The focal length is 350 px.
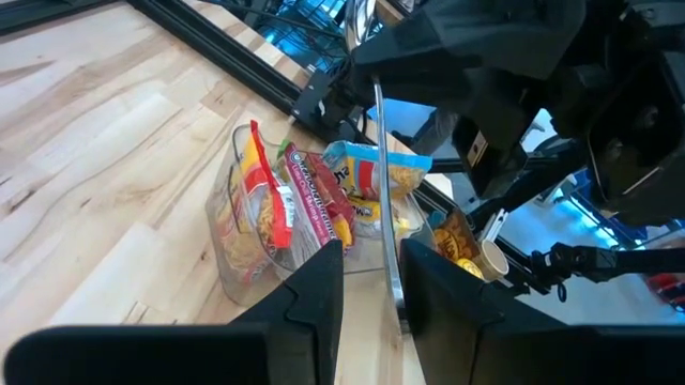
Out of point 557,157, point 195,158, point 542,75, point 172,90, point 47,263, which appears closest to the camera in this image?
point 542,75

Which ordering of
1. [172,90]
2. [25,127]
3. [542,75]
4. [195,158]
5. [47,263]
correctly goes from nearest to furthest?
[542,75] → [47,263] → [25,127] → [195,158] → [172,90]

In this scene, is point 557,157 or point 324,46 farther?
point 324,46

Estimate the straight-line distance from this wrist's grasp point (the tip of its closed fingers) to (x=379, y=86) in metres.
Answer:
0.075

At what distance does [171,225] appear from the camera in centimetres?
36.4

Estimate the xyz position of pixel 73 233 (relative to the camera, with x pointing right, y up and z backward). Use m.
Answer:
(-0.240, -0.033, -0.303)

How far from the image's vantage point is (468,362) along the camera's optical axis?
6.2 cm

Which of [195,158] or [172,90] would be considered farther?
[172,90]

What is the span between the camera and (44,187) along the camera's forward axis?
310 mm

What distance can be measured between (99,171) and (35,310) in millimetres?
144

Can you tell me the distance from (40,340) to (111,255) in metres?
0.334

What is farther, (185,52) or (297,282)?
(185,52)

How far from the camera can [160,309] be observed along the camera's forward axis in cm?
31.0

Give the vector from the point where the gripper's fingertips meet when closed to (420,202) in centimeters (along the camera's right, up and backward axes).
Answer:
(13.9, 0.6, -57.5)

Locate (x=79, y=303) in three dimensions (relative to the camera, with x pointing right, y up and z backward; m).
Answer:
(-0.214, -0.087, -0.277)

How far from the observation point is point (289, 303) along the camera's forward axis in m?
0.065

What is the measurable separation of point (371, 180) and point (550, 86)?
239mm

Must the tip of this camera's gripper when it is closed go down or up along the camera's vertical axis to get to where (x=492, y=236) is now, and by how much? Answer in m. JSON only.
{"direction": "down", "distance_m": 0.058}

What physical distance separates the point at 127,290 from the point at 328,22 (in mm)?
2832

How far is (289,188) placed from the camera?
325mm

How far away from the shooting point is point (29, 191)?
302 millimetres

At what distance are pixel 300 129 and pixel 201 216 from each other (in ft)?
0.881

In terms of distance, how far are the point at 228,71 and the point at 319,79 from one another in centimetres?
18.4

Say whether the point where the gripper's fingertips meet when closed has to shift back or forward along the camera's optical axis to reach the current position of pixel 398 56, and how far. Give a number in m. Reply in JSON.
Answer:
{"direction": "forward", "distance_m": 0.030}

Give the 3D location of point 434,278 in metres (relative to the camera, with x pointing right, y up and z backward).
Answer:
(0.020, -0.018, -0.077)

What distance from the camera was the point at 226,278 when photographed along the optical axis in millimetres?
363

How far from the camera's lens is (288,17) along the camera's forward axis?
8.192ft
